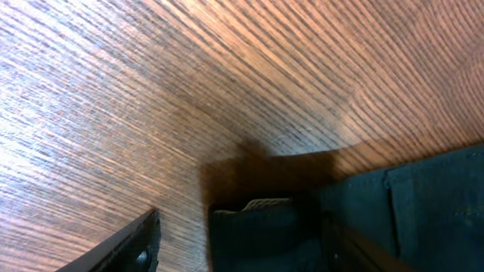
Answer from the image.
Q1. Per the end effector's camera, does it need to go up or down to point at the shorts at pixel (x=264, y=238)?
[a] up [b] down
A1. b

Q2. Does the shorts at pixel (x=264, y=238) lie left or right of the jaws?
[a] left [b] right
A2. b

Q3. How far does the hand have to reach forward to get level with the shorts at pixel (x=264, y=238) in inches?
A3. 0.2in

